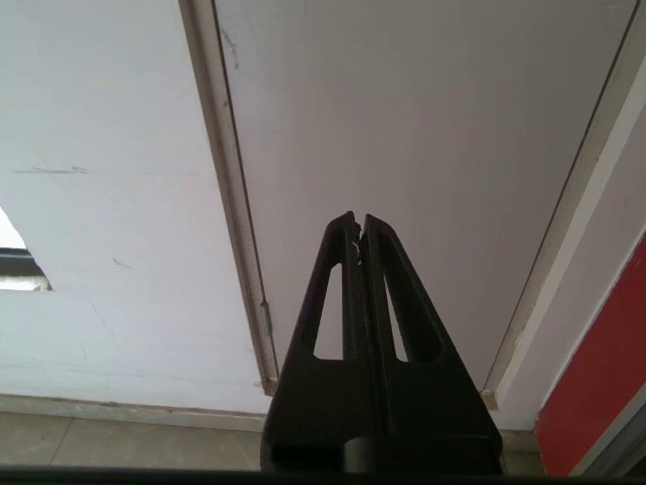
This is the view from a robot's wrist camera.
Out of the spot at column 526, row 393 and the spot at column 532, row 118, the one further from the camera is the spot at column 526, row 393.
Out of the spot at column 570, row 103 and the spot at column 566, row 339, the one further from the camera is the spot at column 566, row 339.
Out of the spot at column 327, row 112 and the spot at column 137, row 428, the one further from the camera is the spot at column 137, row 428.
